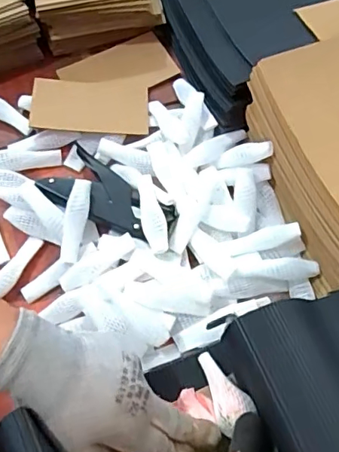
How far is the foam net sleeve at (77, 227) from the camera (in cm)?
54.6
